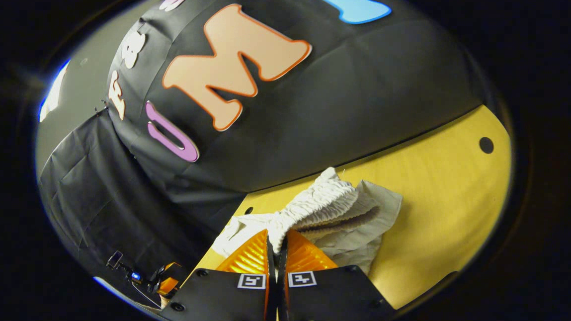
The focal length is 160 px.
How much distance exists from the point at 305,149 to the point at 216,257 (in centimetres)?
61.0

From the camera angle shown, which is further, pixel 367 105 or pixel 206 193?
pixel 206 193

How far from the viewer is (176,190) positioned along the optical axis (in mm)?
767

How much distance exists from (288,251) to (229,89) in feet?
1.39

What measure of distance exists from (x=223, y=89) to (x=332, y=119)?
0.30 meters

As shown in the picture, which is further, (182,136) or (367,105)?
(182,136)

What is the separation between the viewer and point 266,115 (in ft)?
1.34

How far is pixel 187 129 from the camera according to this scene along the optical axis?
0.49 meters

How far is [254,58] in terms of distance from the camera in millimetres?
297

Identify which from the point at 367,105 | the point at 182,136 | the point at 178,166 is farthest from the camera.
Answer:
the point at 178,166

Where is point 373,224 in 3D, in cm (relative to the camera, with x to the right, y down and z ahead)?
(12.5, 10.0, 18.0)

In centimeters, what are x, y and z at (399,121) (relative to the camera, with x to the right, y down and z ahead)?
(28.2, -10.6, 30.4)

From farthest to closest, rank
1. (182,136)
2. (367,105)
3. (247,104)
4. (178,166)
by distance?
(178,166), (182,136), (247,104), (367,105)

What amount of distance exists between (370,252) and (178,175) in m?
0.89

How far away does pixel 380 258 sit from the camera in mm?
186

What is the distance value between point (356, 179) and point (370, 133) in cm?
14.7

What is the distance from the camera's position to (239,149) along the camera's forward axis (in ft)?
1.70

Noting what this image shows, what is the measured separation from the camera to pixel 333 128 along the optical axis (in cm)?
38.3

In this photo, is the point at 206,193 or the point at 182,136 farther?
the point at 206,193

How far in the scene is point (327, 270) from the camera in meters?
0.06

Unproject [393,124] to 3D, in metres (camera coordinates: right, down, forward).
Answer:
(0.269, -0.100, 0.315)

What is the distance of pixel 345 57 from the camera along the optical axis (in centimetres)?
25.0

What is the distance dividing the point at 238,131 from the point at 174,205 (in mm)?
797
